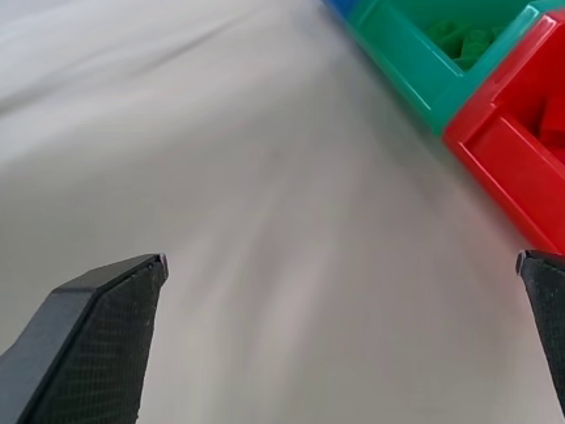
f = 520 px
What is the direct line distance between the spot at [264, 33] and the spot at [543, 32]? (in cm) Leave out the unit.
22.8

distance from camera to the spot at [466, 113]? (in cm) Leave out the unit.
22.7

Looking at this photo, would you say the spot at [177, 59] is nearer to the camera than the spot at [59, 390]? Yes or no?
No

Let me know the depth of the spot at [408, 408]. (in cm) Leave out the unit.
17.8

